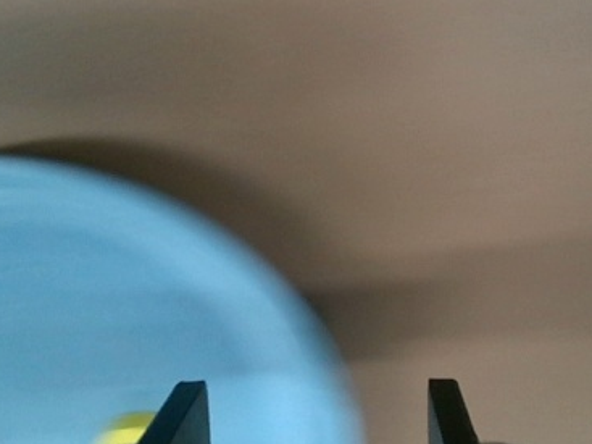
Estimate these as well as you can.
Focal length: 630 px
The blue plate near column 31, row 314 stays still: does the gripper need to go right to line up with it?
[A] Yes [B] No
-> [B]
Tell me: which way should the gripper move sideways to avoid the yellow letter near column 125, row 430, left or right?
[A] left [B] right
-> [B]
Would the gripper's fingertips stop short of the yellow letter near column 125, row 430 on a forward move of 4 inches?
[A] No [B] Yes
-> [A]
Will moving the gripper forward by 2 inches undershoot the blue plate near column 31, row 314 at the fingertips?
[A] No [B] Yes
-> [A]
